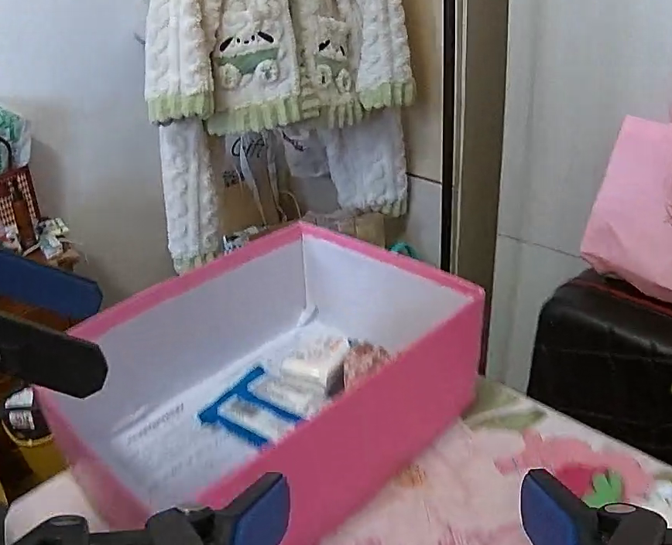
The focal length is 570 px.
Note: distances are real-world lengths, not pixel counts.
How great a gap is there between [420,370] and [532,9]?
0.81 m

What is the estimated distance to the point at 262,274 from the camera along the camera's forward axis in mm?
516

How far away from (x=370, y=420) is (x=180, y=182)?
86.7 cm

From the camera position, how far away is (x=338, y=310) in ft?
1.76

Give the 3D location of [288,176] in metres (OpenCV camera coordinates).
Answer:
(-0.142, -0.284, 1.688)

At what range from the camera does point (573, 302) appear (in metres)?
0.85

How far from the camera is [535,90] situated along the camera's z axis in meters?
0.96

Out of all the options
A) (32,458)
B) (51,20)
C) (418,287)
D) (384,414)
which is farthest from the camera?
(51,20)

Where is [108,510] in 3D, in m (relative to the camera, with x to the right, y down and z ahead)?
(-0.148, 0.144, 0.322)

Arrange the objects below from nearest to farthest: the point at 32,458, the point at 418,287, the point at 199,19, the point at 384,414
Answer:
the point at 384,414
the point at 418,287
the point at 199,19
the point at 32,458

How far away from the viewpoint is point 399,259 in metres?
0.46

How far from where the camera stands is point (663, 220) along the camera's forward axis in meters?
0.76

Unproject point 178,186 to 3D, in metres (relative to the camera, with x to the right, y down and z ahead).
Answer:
(-0.311, -0.174, 1.103)

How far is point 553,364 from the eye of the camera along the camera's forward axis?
0.88m

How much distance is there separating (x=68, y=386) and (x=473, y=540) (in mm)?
282

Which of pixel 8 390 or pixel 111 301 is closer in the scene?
pixel 8 390

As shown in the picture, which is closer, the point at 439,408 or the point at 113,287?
the point at 439,408

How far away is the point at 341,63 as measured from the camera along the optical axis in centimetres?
113.6

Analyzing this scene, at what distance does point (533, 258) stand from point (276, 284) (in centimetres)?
71.4

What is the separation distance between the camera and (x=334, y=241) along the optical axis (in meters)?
0.51

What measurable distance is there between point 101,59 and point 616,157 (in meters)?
1.29

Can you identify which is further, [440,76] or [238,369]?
[440,76]

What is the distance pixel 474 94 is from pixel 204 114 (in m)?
0.59
